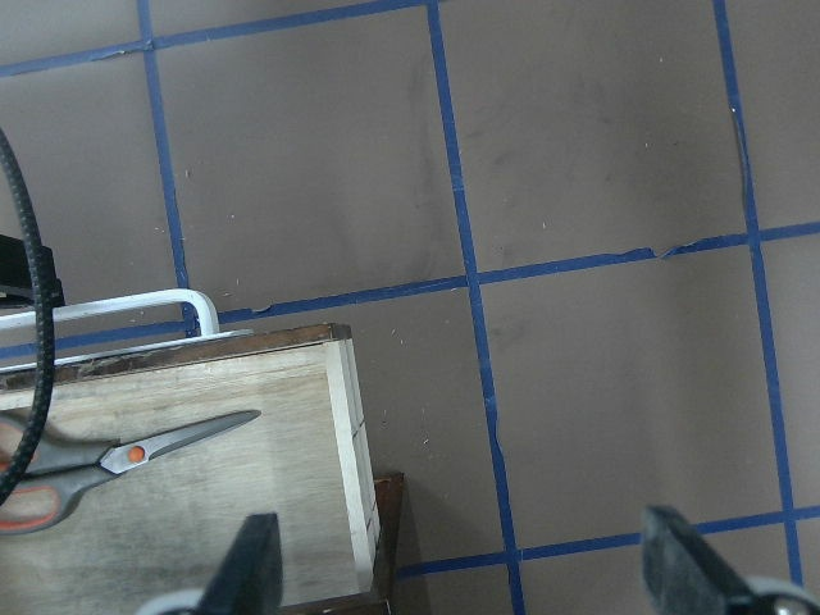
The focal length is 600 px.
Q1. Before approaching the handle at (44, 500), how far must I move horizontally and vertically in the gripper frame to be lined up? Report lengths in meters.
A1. Left by 0.253 m and down by 0.089 m.

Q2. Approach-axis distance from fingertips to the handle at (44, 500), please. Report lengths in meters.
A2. 0.213 m.

